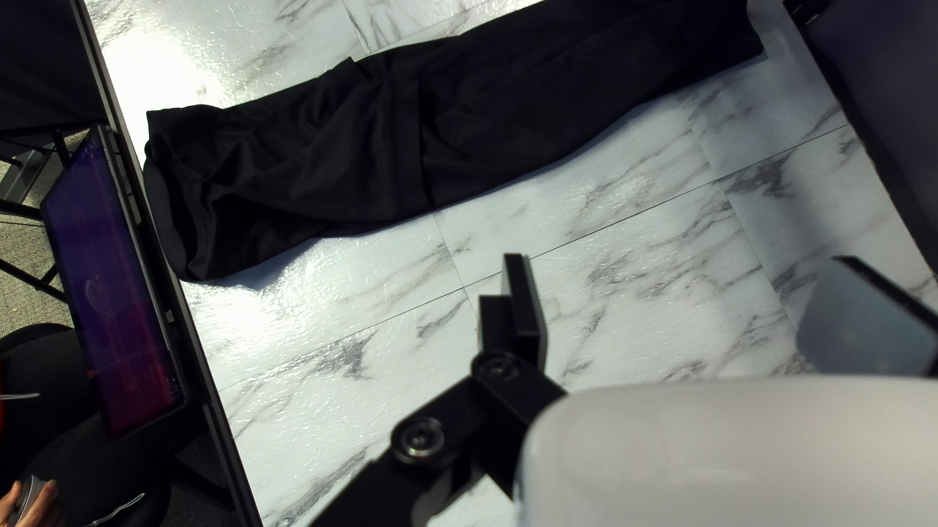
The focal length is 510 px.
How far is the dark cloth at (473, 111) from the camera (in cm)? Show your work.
Actual size ≈ 70.6 cm
Edges: (151, 204), (754, 32)
Size in the image = √((754 − 151)² + (204 − 32)²) = 627 px
Depth = focal length × actual size ÷ size in the image = 510 × 70.6 ÷ 627 = 57.4 cm
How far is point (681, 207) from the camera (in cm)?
57.1
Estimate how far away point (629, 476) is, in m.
0.067
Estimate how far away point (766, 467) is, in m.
0.067
